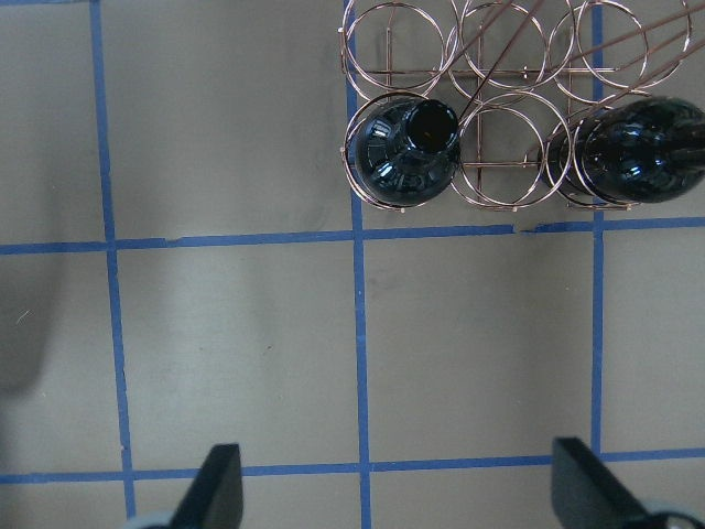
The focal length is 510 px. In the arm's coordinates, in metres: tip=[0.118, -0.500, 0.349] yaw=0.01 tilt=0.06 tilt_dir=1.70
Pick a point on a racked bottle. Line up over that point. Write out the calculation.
Racked bottle: at (408, 143)
Where the gripper would land: (371, 310)
Offset right in the image ≈ 0.015 m
Offset up in the image ≈ 0.113 m
Image right, in the arm's axes = (cos(yaw), sin(yaw)) = (cos(0.01), sin(0.01)) = (1.000, 0.010)
Image up, in the arm's axes = (-sin(yaw), cos(yaw)) = (-0.010, 1.000)
Move = offset right × image right + offset up × image up = 0.015 × (1.000, 0.010) + 0.113 × (-0.010, 1.000) = (0.014, 0.113) m
New position = tip + move = (0.118, -0.500) + (0.014, 0.113) = (0.132, -0.387) m
Length of the move = √(0.014² + 0.113²) = 0.114 m
Already lined up (within 0.02 m)? 0.114 ≥ 0.02, so no
